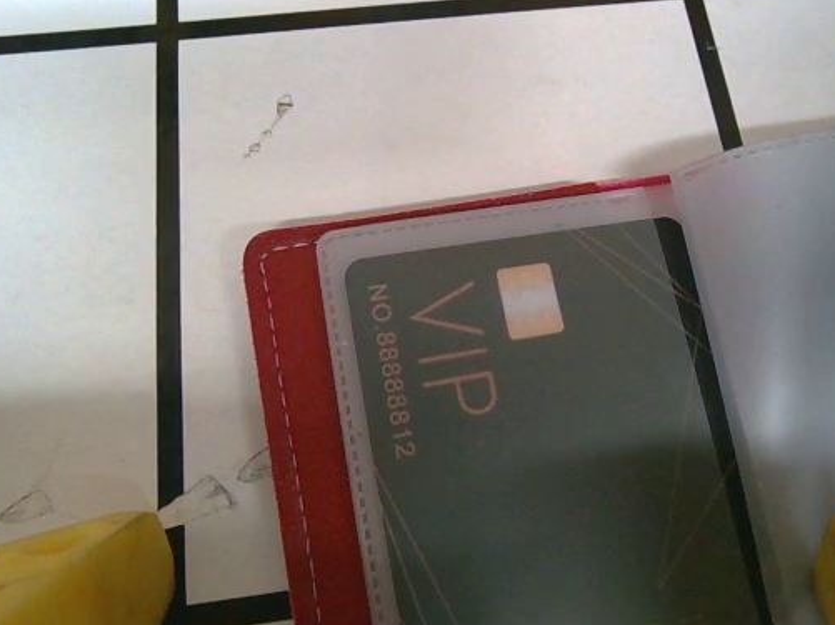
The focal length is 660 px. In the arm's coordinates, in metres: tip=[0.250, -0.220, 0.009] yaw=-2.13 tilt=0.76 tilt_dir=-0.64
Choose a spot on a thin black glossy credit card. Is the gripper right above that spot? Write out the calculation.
Thin black glossy credit card: pixel (569, 562)
Where the gripper would land: (491, 548)
Error right in the picture ≈ 0.010 m
Error up in the picture ≈ -0.002 m
Picture right, in the arm's axes = (cos(yaw), sin(yaw)) = (cos(-2.13), sin(-2.13)) = (-0.531, -0.848)
Picture up, in the arm's axes = (-sin(yaw), cos(yaw)) = (0.848, -0.531)
Move = error right × picture right + error up × picture up = 0.010 × (-0.531, -0.848) + (-0.002) × (0.848, -0.531) = (-0.007, -0.007) m
Goal = tip + move = (0.250, -0.220) + (-0.007, -0.007) = (0.243, -0.227) m
Distance to move = √((-0.007)² + (-0.007)²) = 0.010 m
Lined up (within 0.02 m)? 0.010 < 0.02, so yes
